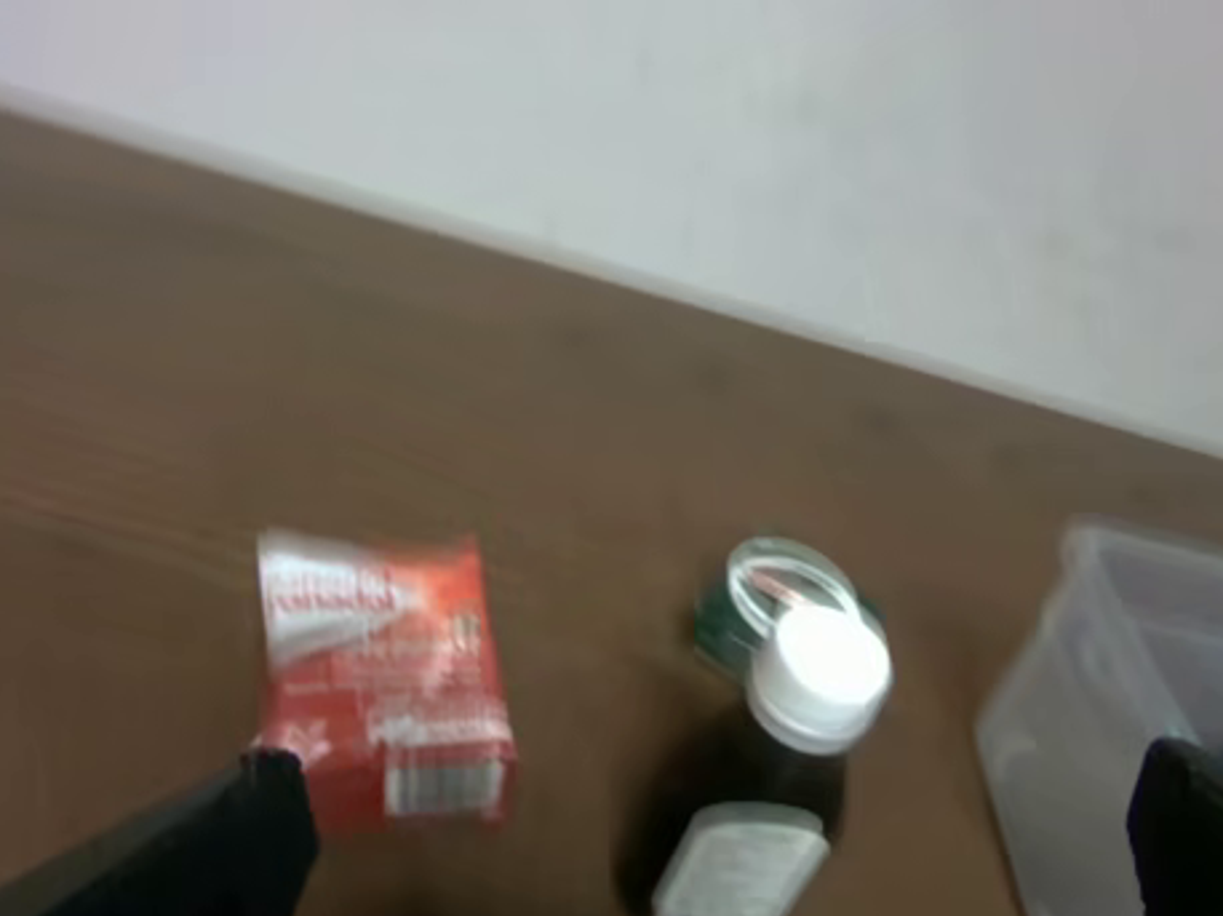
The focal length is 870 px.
1. Would a finger opening of 2 cm be too small for the white cap at pixel x=821, y=663?
[A] Yes [B] No
[A]
2. Relative to the container at pixel x=1194, y=644, is the white cap at pixel x=821, y=663 on the left or the right in the image?
[A] left [B] right
[A]
3. Quick one: is the white cap at pixel x=821, y=663 farther from the lens than the container at pixel x=1194, y=644, or closer?
[A] farther [B] closer
[B]
